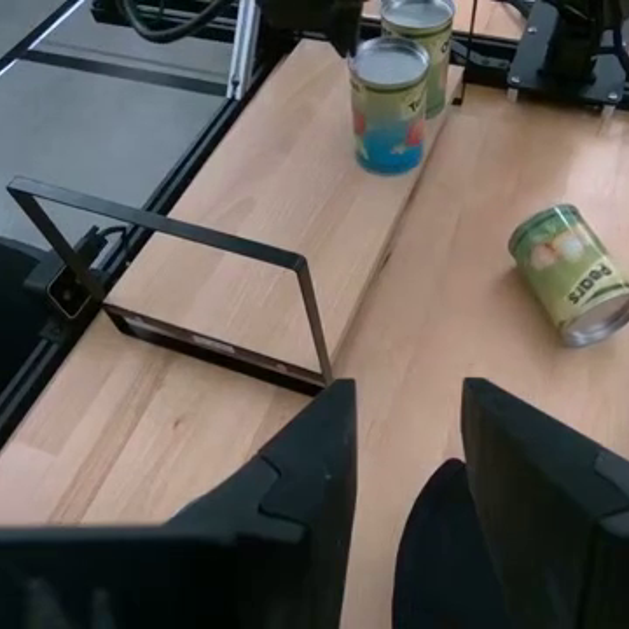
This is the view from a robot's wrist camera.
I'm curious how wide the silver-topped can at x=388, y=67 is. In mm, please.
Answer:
Roughly 61 mm.
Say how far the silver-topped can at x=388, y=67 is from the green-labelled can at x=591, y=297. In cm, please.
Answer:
24.2 cm
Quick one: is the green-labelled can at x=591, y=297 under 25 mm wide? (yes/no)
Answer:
no
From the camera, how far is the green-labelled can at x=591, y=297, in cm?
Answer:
That's 41.8 cm.
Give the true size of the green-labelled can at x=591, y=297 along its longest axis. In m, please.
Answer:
I'd guess 0.117 m.
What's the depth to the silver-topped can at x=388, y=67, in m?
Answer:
It's 0.457 m away.
